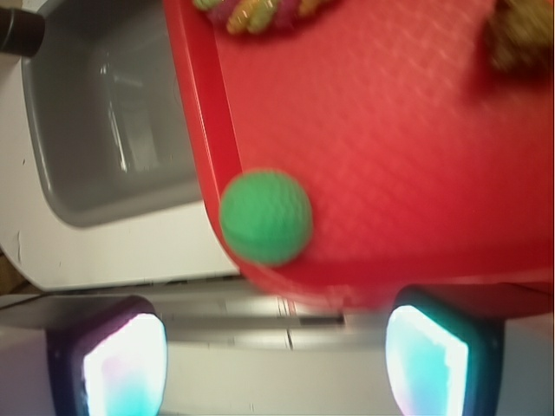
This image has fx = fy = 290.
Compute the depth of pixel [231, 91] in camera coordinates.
15.5 centimeters
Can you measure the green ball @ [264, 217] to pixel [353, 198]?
5.0 centimeters
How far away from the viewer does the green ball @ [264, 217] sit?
12.0 centimeters
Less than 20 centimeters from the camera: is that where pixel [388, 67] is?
Yes
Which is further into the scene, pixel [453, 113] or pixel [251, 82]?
Pixel [251, 82]
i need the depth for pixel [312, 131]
14.3 centimeters
